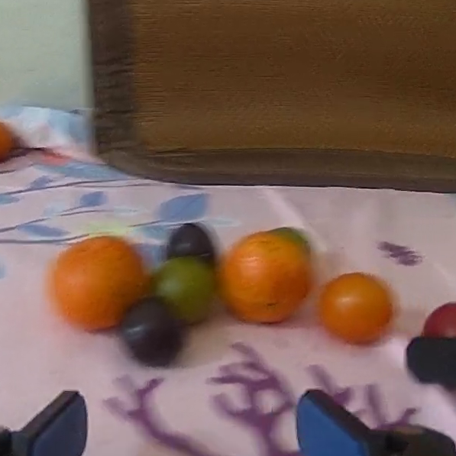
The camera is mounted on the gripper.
Would the orange at pixel [100, 277] have to move leftward in the picture to reach its centre?
no

Suppose a robot drags the orange at pixel [100, 277] a little to the right. Relative to the image, is that away from the centre or toward the centre?
toward the centre

